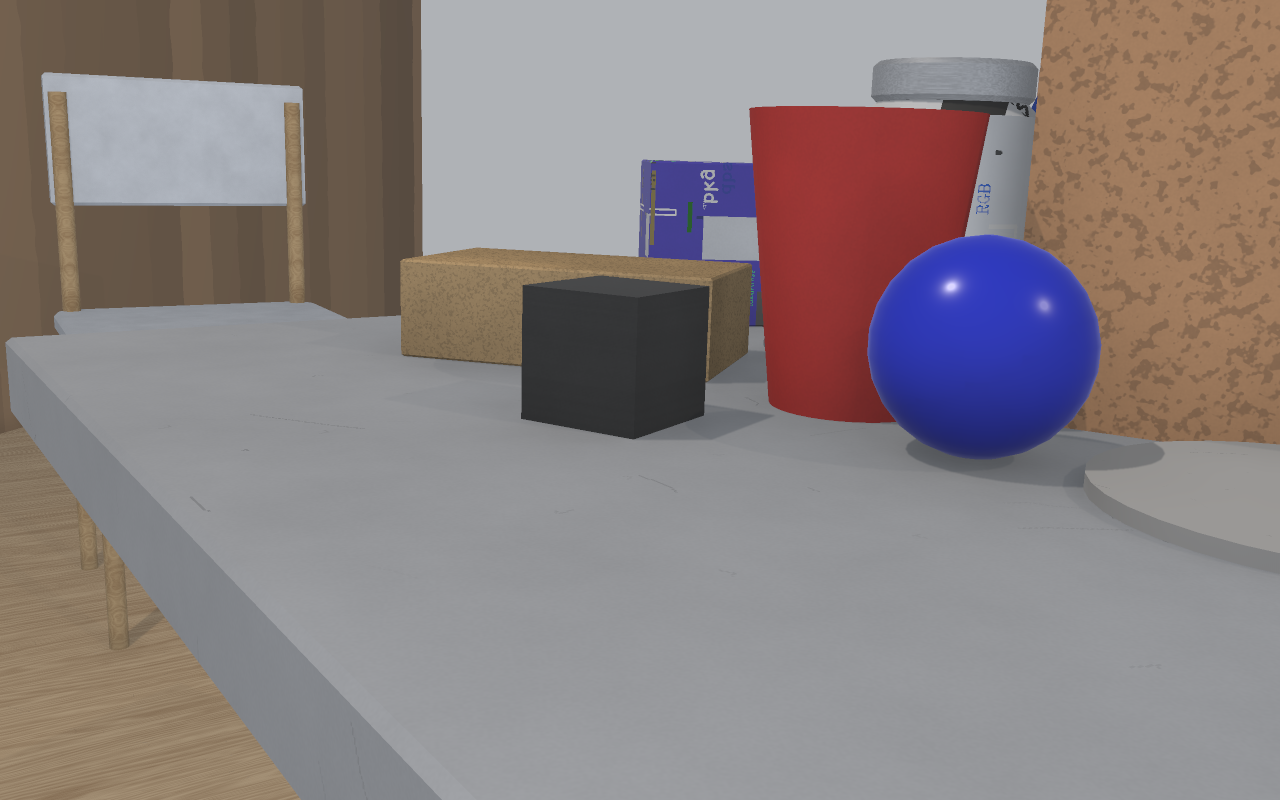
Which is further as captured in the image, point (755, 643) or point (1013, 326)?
point (1013, 326)

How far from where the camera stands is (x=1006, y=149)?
1.407 feet

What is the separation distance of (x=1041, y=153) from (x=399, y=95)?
4.971 meters

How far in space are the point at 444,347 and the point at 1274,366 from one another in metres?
0.260

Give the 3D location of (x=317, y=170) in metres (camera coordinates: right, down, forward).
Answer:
(-1.209, -0.860, 4.407)

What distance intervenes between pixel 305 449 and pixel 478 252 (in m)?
0.176

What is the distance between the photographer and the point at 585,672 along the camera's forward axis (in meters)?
0.172

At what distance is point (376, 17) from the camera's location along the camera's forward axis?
4.758m

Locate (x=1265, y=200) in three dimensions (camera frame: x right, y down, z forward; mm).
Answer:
(162, -52, 305)

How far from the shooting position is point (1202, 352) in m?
0.319

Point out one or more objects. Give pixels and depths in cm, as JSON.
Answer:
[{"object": "cube", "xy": [614, 354], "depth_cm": 31.0}]

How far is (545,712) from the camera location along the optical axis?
0.159m

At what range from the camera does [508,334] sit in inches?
16.09

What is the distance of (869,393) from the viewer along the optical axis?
1.104ft

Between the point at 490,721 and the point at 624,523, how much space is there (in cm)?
8.8

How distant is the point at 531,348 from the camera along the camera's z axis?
12.79 inches

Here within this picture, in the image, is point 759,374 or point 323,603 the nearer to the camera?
point 323,603

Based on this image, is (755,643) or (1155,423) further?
(1155,423)
